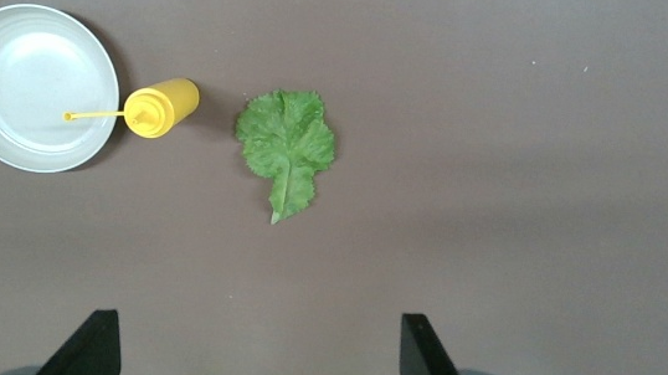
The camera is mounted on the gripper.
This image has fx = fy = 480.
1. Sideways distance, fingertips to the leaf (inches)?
0.1 inches to the right, roughly.
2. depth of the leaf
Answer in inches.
22.9 inches.
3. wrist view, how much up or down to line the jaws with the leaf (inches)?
That's 1.0 inches up, gripper frame.
